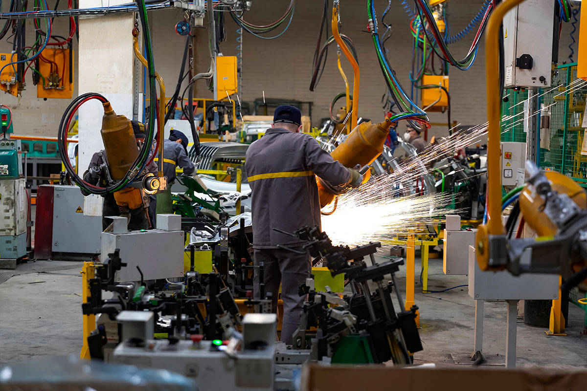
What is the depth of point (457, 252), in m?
4.598
